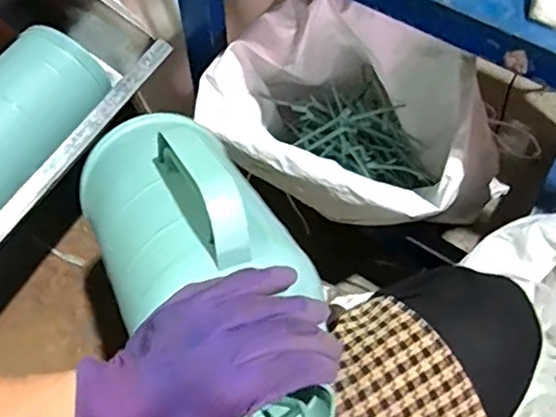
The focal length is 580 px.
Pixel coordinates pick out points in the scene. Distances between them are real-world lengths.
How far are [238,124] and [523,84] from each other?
85.1 cm

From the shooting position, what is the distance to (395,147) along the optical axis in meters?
0.975

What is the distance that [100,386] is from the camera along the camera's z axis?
0.365 metres

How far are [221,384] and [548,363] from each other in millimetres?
491

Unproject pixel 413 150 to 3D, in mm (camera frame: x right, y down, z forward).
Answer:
(230, -99, 982)

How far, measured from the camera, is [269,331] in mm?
364

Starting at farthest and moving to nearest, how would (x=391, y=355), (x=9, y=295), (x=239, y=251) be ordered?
(x=9, y=295) > (x=391, y=355) > (x=239, y=251)

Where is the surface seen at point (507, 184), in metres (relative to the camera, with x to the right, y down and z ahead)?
(0.501, -0.052, 1.255)

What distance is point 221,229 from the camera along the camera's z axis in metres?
0.396

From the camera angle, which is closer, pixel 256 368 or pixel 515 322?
pixel 256 368

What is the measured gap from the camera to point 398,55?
0.842 m

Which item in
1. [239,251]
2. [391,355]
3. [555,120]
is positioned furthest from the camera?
[555,120]

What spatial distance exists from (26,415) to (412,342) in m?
0.272

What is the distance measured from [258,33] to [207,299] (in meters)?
0.576

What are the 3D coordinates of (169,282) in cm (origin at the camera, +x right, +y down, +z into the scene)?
(-7.7, 5.3, 42.3)

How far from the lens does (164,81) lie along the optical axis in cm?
110.3

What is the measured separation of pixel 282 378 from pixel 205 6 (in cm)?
60.3

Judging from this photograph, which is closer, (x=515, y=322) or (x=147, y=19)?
(x=515, y=322)

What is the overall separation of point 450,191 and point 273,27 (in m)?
0.352

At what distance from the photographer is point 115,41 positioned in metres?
1.038

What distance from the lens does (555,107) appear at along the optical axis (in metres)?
1.326

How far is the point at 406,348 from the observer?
450 mm
